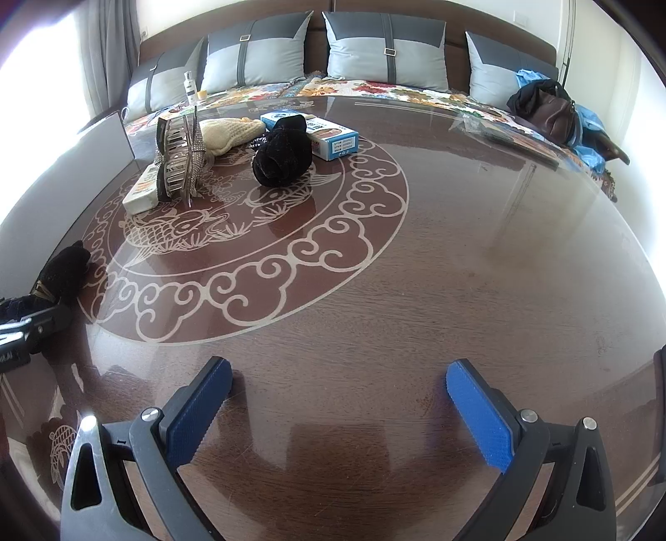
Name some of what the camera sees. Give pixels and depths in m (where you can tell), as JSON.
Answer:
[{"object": "bed", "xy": [375, 90], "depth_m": 0.739}, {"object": "dark bag", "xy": [550, 108]}]

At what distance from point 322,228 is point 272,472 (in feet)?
0.481

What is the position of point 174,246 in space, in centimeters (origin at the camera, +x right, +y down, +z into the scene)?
(-12.2, -2.9, 16.3)

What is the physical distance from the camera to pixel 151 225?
0.180m

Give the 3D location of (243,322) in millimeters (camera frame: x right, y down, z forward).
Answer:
(-50, 19, 129)

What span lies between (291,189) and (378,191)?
72 mm

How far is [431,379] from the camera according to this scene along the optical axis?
111 millimetres

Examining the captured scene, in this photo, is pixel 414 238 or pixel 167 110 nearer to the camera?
pixel 414 238

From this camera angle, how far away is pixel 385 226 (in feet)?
0.562

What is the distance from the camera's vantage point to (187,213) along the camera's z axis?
0.187m

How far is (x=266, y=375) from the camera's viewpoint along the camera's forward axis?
11.3cm

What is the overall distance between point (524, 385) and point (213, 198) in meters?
0.263

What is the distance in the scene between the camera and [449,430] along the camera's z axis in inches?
3.75

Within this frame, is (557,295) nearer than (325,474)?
No

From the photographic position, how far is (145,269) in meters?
0.151

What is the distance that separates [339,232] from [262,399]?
11.3 centimetres

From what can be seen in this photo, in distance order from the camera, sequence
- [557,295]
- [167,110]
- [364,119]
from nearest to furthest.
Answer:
[557,295]
[364,119]
[167,110]

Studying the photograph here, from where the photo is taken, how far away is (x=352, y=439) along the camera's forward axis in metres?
0.096
